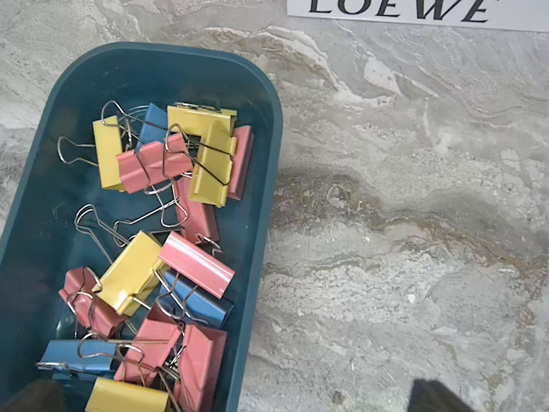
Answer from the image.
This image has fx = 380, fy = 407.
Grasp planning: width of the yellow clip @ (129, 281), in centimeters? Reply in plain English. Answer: Roughly 3.2 centimeters.
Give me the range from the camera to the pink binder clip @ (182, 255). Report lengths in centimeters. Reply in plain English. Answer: I'd say 25.9 centimeters.
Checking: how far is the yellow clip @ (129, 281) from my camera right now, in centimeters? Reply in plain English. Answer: About 26.5 centimeters from the camera.
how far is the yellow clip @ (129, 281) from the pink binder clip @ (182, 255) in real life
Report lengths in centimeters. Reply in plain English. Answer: I get 4.2 centimeters.
